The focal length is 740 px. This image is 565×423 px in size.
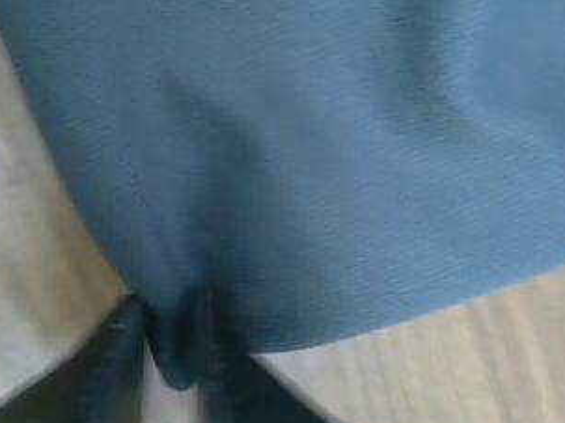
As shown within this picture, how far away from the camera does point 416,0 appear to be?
0.435 ft

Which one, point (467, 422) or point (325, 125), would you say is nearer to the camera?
point (325, 125)

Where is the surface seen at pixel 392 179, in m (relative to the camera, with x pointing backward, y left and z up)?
(-0.143, -0.020, 0.006)

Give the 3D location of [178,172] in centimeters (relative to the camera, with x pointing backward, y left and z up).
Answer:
(-13.7, 2.0, 0.7)

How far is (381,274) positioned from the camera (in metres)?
0.148

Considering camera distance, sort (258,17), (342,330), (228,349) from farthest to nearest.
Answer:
(342,330) > (258,17) > (228,349)

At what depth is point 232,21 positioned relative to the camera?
5.11 inches

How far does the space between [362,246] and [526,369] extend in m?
0.059

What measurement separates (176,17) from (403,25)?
0.132 feet

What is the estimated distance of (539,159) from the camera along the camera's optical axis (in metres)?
0.146

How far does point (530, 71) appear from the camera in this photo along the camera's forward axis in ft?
0.463

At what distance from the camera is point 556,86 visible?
5.63 inches

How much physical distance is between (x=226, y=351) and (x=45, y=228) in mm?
52

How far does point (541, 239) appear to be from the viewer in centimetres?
15.4

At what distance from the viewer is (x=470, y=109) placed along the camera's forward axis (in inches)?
5.49

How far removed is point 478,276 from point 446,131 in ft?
0.105

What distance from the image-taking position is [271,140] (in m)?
0.137

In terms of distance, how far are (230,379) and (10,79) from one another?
0.230 feet

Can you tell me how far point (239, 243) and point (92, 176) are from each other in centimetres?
3.1

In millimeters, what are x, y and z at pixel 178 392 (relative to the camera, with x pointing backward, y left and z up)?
(-158, 23, -39)

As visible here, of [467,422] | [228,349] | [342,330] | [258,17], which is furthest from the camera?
[467,422]

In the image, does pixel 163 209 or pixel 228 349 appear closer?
pixel 228 349

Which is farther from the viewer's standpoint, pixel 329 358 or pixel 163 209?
pixel 329 358
